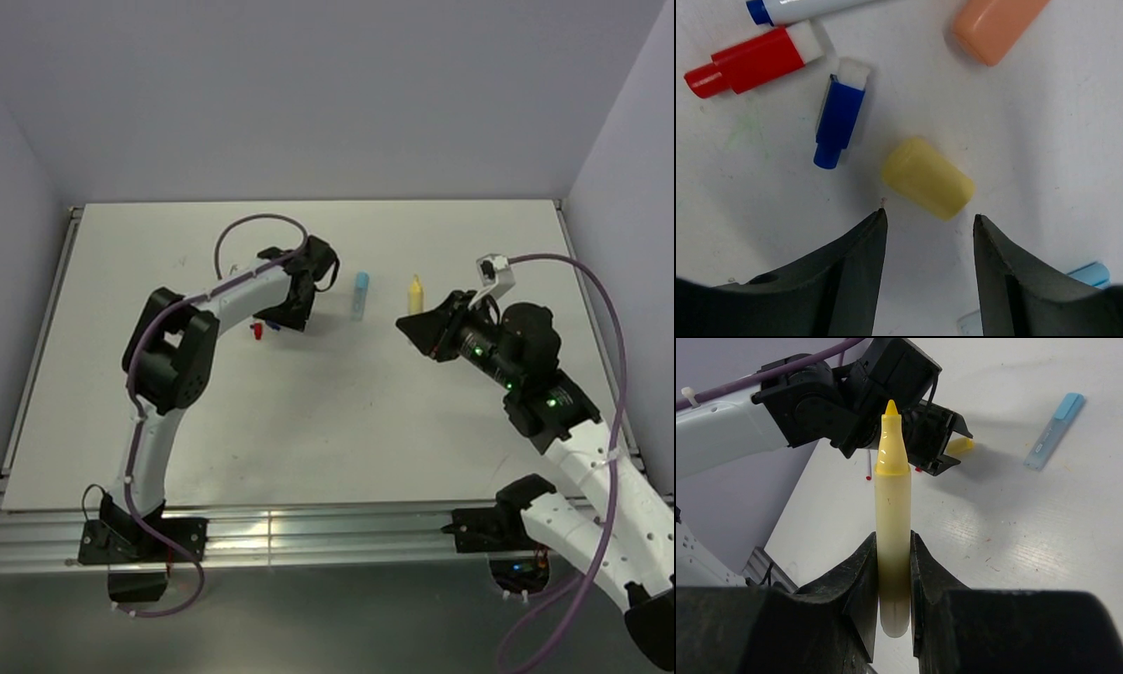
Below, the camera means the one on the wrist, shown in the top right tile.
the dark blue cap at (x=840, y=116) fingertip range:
6.1 centimeters.
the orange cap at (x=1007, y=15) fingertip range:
8.8 centimeters.
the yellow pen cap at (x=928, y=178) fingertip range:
2.3 centimeters.
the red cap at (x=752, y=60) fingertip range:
9.1 centimeters.
